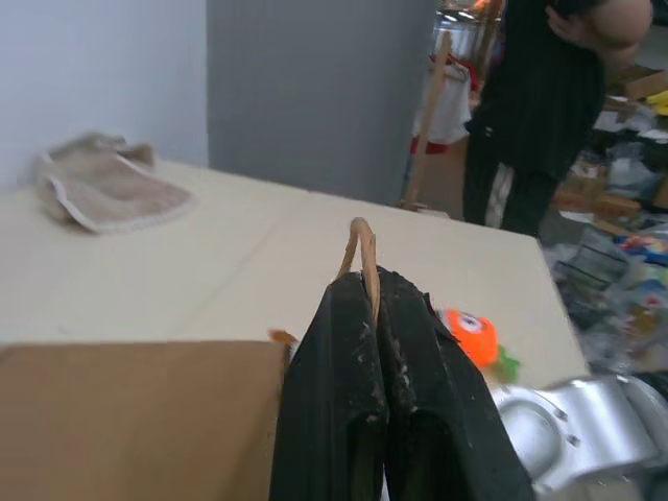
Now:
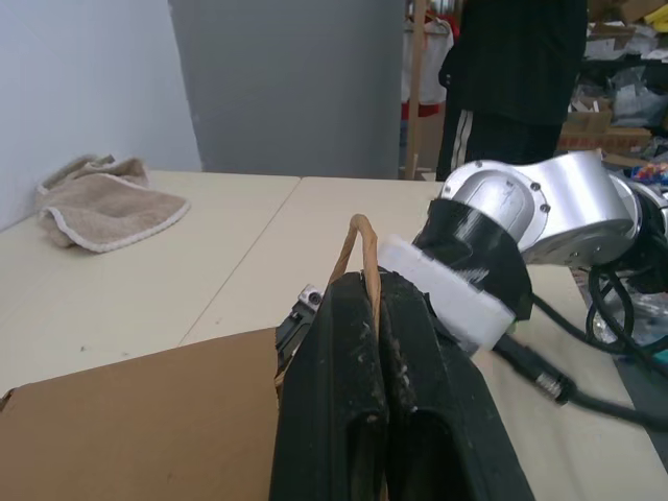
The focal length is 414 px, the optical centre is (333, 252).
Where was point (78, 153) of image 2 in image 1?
[89, 129]
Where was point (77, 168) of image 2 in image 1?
[86, 143]
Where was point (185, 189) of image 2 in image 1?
[191, 183]
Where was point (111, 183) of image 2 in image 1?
[118, 164]
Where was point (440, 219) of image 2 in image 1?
moved
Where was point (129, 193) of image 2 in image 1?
[136, 178]
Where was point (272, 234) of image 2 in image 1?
[276, 243]
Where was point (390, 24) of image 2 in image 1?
[416, 60]
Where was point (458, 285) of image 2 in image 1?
moved
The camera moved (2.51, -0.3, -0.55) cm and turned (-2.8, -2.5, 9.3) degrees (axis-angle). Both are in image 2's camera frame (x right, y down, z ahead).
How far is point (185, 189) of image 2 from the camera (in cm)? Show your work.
Same point in image 1: (191, 183)
Lens distortion: small
Corrected for the turn = (191, 183) rotated by (2.8, 2.5, -9.3) degrees = (199, 186)
Parallax in x = 199 - 185 = 14 px
Pixels from centre = 199 - 333 = -134 px
Depth = (focal length * move right - pixels from centre * move ahead) / parallax = (414 * 2.51 - (-134) * (-0.55)) / 14 = (1039.14 - 73.7) / 14 = 965.44 / 14 = 69.0 cm
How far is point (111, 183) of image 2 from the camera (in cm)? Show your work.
Same point in image 1: (118, 164)
Lens distortion: small
Corrected for the turn = (118, 164) rotated by (2.8, 2.5, -9.3) degrees = (126, 179)
Parallax in x = 126 - 111 = 15 px
Pixels from centre = 126 - 333 = -207 px
Depth = (focal length * move right - pixels from centre * move ahead) / parallax = (414 * 2.51 - (-207) * (-0.55)) / 15 = (1039.14 - 113.85) / 15 = 925.29 / 15 = 61.7 cm
